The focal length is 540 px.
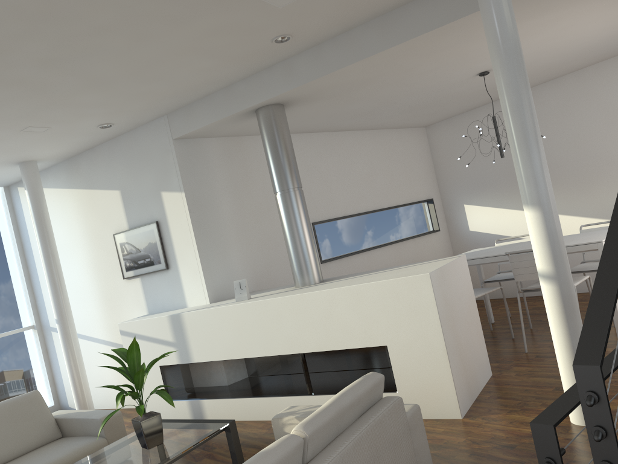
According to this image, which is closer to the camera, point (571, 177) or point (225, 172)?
point (225, 172)

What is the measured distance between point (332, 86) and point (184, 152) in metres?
1.35

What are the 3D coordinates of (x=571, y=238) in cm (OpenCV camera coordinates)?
(205, -6, 418)

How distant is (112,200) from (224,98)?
154 centimetres

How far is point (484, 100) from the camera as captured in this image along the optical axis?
18.7 ft

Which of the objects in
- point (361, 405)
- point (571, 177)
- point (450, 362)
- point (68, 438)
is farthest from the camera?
point (571, 177)

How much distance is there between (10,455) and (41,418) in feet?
1.00

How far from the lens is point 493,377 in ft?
11.7

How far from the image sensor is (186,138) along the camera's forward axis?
4356 millimetres

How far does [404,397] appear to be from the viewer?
3185 millimetres

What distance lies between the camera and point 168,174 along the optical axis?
172 inches

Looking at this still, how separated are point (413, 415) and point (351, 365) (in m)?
1.01

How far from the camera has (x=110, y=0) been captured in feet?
7.78

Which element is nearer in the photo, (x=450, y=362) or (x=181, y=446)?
(x=181, y=446)

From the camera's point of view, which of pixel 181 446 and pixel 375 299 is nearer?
pixel 181 446

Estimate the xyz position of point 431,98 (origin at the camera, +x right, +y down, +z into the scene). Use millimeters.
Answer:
(1140, -1372, 4992)

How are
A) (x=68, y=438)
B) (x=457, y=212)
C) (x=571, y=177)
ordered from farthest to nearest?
(x=457, y=212)
(x=571, y=177)
(x=68, y=438)

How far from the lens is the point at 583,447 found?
7.85 ft

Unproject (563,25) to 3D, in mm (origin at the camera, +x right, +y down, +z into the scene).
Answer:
(1712, -1482, 3601)

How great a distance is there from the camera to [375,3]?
3.05 m

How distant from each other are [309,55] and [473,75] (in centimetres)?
163

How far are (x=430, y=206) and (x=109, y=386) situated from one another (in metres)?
4.62

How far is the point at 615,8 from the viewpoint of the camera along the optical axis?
349 centimetres
